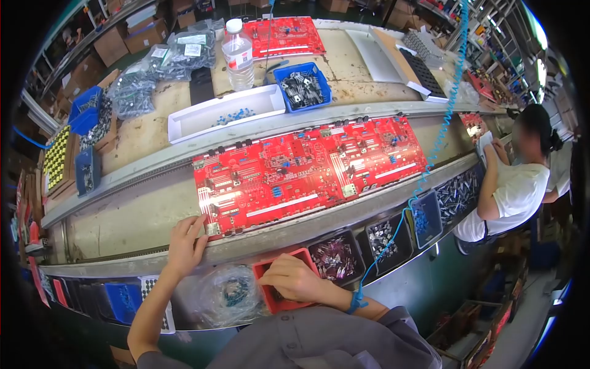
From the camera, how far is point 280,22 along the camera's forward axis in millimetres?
474

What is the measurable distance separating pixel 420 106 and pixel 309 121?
430 millimetres

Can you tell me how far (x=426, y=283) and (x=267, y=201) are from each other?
140.8 cm

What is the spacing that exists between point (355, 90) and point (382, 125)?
14.2 cm

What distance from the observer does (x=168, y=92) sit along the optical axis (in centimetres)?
42.4

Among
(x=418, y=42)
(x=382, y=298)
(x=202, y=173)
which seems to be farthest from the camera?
(x=382, y=298)

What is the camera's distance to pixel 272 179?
1.347 feet

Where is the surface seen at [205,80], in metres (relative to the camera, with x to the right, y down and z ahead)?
(-0.301, -0.344, 0.511)

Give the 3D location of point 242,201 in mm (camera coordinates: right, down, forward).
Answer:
(-114, 38, 390)

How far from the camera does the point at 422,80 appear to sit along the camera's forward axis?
535 millimetres

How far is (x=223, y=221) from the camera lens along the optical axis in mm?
374

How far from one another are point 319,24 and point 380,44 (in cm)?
24.8

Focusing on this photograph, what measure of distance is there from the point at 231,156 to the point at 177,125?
18.9 cm

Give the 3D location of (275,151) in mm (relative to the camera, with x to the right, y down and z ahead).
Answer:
(-47, -74, 428)

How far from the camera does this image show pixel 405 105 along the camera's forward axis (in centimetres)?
50.7

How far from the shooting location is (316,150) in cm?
43.8

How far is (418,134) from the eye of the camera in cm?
60.5

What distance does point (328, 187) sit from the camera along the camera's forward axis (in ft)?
1.377

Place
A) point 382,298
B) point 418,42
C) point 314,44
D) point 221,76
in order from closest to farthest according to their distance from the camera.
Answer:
point 221,76, point 314,44, point 418,42, point 382,298

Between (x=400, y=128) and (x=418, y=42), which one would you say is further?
(x=418, y=42)

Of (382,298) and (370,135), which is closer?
(370,135)

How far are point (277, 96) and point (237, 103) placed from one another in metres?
0.107

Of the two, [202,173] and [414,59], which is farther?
[414,59]
